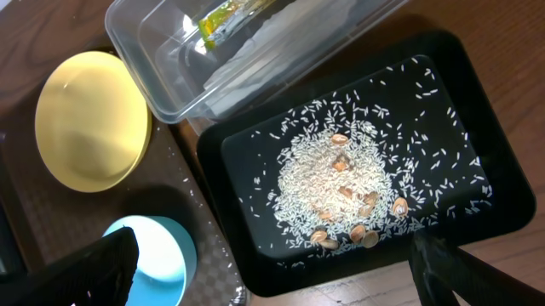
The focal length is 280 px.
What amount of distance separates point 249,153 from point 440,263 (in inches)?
10.05

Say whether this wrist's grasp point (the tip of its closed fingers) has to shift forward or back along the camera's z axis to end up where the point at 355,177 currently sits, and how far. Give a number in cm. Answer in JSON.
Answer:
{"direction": "forward", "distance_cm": 19.3}

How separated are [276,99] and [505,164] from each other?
0.219 m

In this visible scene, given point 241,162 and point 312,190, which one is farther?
point 241,162

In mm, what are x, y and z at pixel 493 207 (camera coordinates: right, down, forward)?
(208, 52, 255)

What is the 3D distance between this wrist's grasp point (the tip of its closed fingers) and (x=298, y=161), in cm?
21.4

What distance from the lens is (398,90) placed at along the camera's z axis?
10.97 inches

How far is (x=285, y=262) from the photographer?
0.310 m

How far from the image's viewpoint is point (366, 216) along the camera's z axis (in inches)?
11.22

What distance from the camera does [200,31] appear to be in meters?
0.319

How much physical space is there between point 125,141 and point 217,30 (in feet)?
0.618

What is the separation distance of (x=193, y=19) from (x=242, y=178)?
0.192 metres

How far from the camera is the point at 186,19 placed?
0.311 metres

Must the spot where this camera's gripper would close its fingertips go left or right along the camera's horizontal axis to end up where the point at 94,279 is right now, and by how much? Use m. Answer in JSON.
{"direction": "left", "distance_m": 0.047}

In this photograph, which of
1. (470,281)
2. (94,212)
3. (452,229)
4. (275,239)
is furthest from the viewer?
(94,212)

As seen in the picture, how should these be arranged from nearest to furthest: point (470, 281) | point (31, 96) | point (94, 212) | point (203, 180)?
point (470, 281) → point (203, 180) → point (94, 212) → point (31, 96)

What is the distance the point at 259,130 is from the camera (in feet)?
1.045

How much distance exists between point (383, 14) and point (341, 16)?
4.6 centimetres

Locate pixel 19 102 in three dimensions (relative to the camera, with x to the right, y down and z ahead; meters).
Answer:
(-0.383, -0.075, 0.417)

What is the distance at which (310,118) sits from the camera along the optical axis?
0.303m

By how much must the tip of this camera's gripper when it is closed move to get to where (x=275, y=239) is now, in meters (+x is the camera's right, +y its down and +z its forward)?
(0.006, 0.064, 0.218)

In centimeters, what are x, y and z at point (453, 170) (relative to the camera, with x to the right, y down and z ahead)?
(17.7, 1.8, 26.5)

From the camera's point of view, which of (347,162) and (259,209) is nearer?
(347,162)

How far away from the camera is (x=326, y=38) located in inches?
11.21

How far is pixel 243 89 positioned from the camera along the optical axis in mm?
293

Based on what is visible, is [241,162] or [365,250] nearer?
[365,250]

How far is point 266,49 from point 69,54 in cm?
30.7
